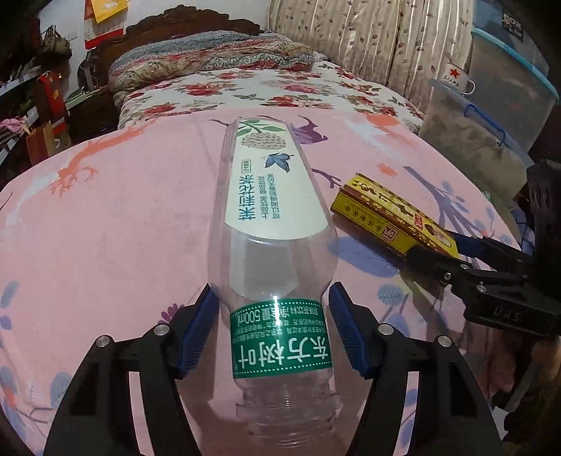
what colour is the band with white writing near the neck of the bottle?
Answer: the band is green.
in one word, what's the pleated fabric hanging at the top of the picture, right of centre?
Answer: curtain
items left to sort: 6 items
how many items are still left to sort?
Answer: there are 6 items left to sort.
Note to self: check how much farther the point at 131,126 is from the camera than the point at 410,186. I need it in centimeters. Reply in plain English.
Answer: Around 5.4 centimeters deeper.
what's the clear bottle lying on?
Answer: a patterned pink cloth
